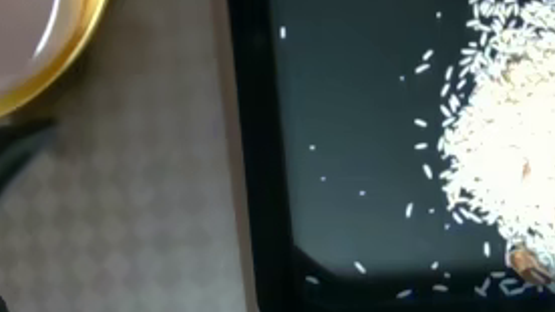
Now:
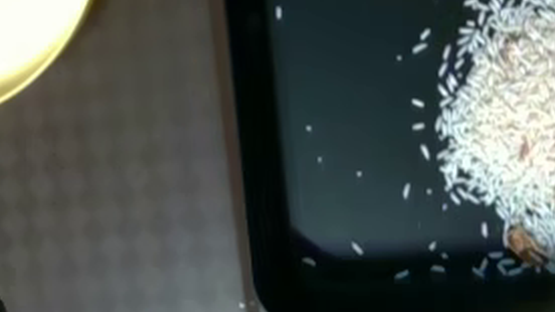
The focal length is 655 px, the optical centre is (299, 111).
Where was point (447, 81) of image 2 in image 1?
[449, 101]
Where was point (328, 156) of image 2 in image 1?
[332, 175]
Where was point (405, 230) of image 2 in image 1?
[407, 249]
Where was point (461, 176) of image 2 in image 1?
[463, 195]
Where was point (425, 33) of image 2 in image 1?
[427, 54]
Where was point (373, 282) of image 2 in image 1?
[376, 302]
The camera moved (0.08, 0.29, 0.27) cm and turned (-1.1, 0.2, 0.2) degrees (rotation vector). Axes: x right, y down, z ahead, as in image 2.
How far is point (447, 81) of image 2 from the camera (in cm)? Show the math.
Match in image 1: (449, 101)
Lens distortion: small
With the camera's turn undone = (449, 101) rotated by (1.1, -0.2, -0.2) degrees = (447, 88)
Disparity in y = 88 - 81 = 7 px, too small to triangulate
Depth by eye ≈ 29.3 cm
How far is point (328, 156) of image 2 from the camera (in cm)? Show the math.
Match in image 1: (332, 175)
Lens distortion: small
With the camera's turn undone = (332, 175) rotated by (1.1, -0.2, -0.2) degrees = (330, 162)
Disparity in y = 162 - 156 = 6 px, too small to triangulate
Depth by eye ≈ 30.4 cm
